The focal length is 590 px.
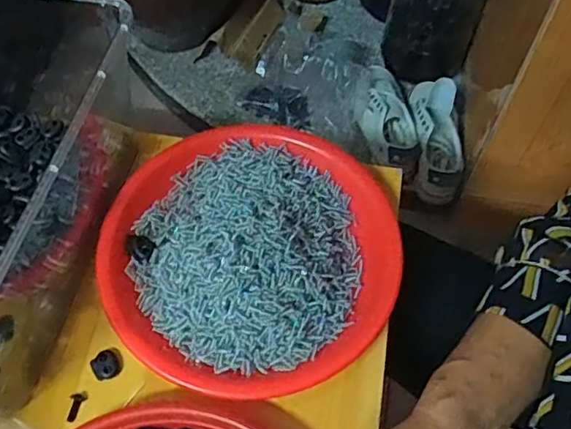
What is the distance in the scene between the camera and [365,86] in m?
1.113

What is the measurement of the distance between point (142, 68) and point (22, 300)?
34.46 inches

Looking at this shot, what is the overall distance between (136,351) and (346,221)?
0.640 ft

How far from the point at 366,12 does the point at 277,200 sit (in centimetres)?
93.6

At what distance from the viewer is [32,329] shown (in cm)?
41.2

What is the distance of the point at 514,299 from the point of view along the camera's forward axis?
0.387 m

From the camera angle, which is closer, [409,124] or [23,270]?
[23,270]

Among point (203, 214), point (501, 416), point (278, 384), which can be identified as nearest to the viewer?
point (501, 416)

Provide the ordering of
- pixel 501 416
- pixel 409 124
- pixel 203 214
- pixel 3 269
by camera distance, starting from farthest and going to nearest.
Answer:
pixel 409 124 > pixel 203 214 > pixel 501 416 > pixel 3 269

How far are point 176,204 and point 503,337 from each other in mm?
271

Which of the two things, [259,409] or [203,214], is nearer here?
[259,409]

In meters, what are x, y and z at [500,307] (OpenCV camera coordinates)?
(0.137, 0.059, 0.381)

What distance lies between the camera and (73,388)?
1.375ft

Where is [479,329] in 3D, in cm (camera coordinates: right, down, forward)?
(12.0, 7.1, 37.0)

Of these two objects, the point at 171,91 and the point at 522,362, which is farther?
the point at 171,91

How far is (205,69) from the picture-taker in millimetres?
1175

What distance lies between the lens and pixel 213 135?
1.683 feet

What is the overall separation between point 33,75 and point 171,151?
6.72 inches

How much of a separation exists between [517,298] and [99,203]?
1.027 feet

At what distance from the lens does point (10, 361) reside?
40.3cm

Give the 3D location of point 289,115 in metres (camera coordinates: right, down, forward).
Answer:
(0.006, -0.188, 1.113)

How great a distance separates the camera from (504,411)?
0.346 meters

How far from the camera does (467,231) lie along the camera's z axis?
1136 mm
